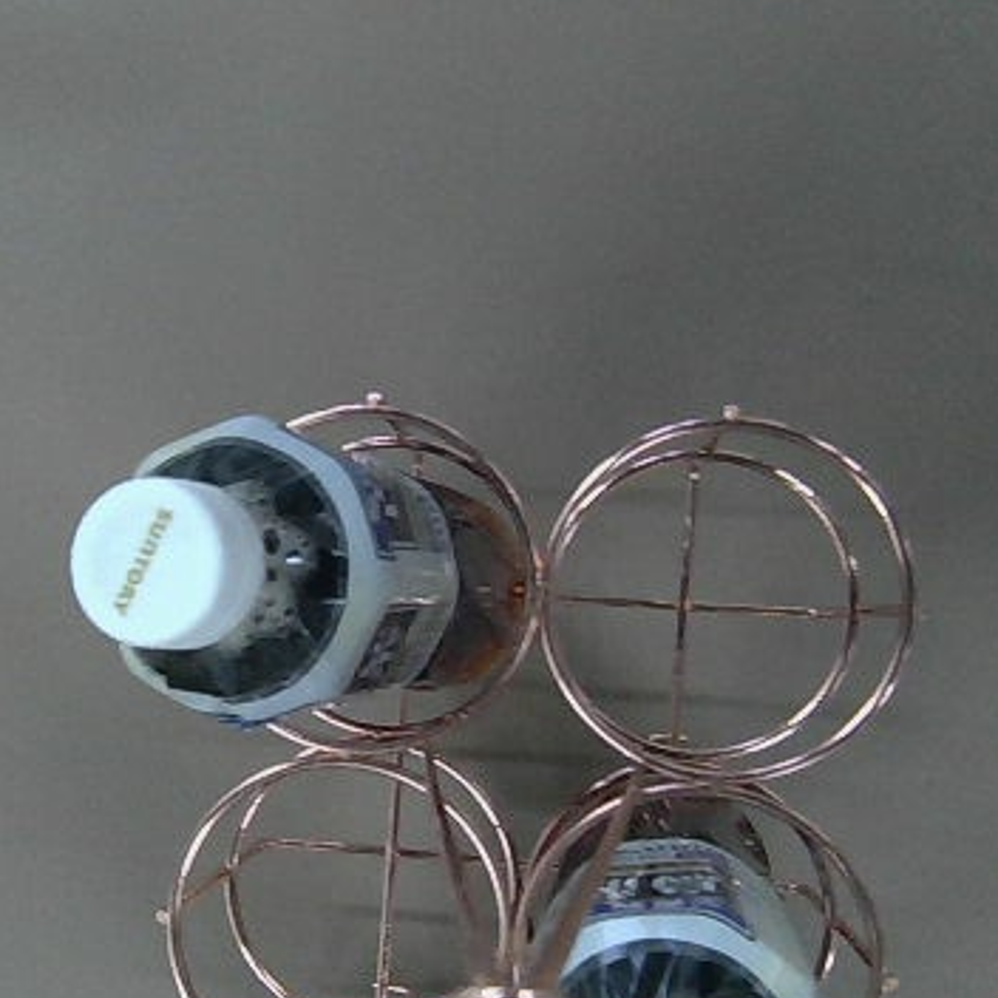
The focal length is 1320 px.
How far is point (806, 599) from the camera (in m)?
0.449
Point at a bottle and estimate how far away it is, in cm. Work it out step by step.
Position in the image: (270, 576)
Edges: (244, 721), (346, 457)
Apparent size = sqrt((346 - 244)**2 + (721 - 457)**2) = 283 px
Physical size ~ 6.2 cm
Depth = focal length * physical size / apparent size = 1320 * 6.2 / 283 = 28.9 cm
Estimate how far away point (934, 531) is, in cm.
44.5
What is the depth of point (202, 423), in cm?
46.5
